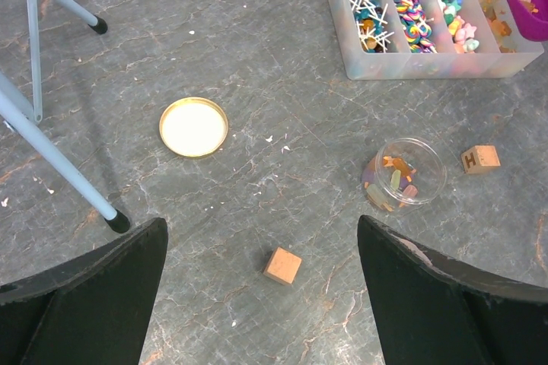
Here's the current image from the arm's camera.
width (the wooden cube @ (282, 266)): 33 millimetres
